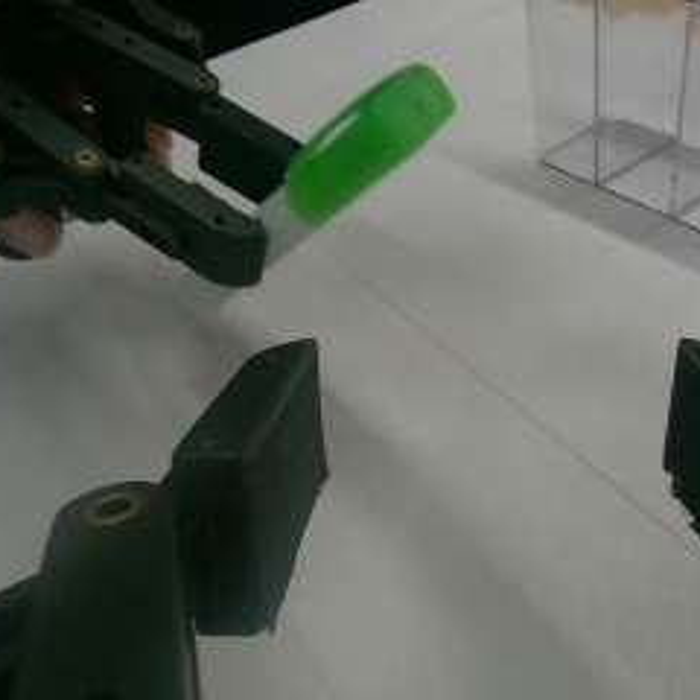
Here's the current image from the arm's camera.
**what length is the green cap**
0.044 m

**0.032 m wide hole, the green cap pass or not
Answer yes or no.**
yes

